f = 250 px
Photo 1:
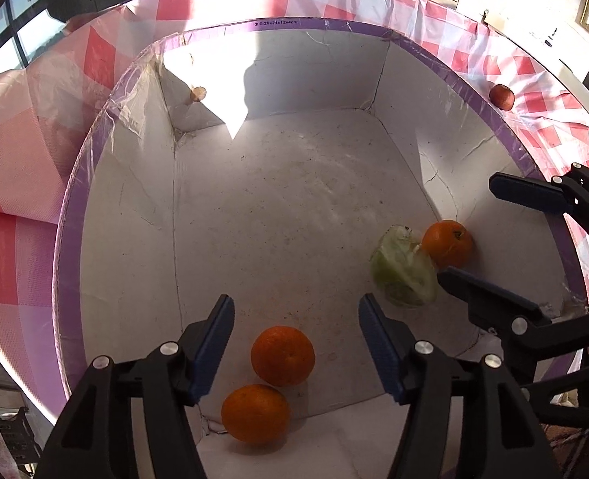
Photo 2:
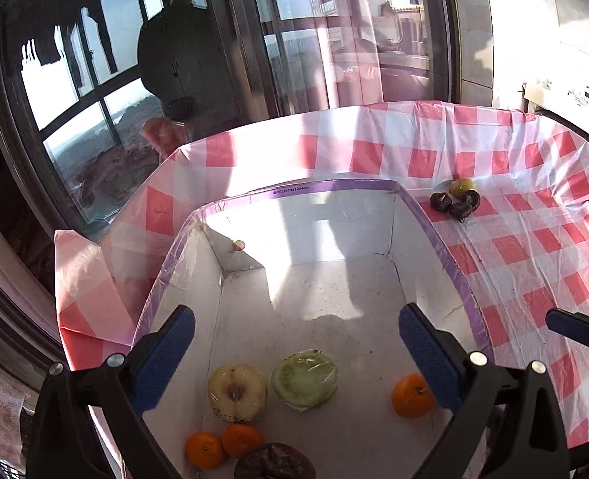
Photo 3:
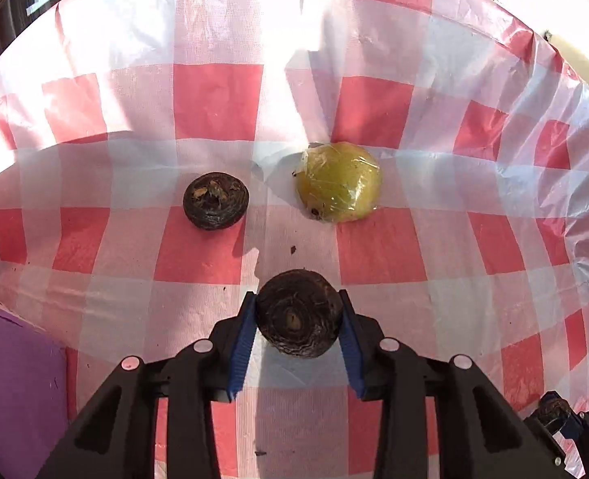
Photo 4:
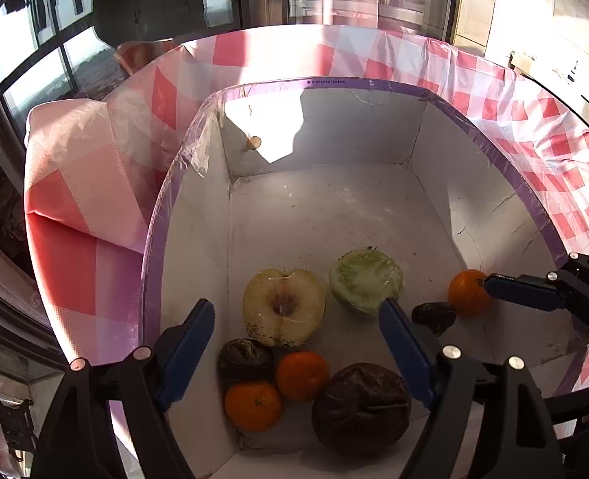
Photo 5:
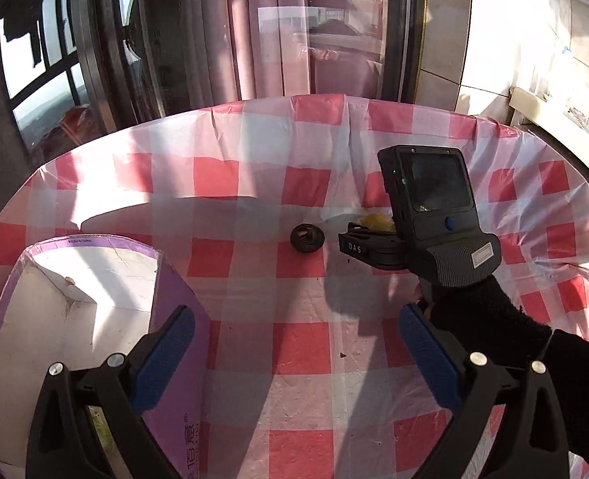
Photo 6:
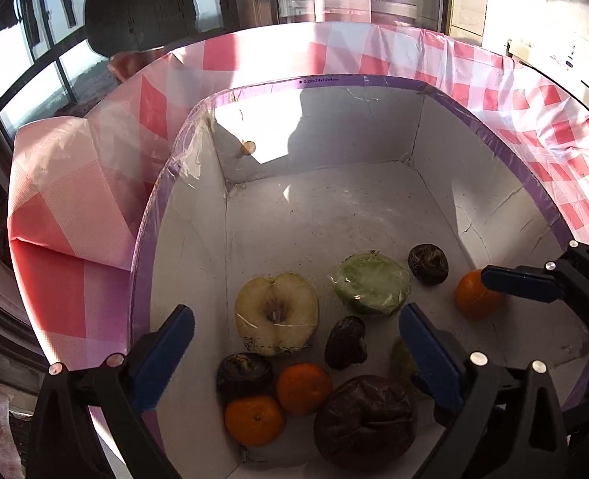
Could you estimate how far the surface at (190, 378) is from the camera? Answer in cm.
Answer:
11.9 cm.
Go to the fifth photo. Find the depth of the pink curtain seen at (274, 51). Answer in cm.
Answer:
40.7 cm.
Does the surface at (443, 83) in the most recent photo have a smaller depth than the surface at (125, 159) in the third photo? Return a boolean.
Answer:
False
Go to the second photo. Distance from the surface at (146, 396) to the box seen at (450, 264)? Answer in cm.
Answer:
21.0 cm.
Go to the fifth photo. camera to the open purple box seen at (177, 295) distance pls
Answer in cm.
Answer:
17.1 cm.
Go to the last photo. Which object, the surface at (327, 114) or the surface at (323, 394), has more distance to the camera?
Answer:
The surface at (327, 114).
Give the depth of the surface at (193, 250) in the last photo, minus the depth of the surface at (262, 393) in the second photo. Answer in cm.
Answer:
-3.4 cm.
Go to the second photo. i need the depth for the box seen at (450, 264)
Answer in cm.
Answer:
17.3 cm.
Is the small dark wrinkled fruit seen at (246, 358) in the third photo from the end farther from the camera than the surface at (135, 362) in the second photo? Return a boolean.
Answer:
True
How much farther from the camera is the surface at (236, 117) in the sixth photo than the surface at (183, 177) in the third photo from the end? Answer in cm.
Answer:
7.2 cm.
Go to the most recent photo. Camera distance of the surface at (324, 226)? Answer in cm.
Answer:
25.2 cm.
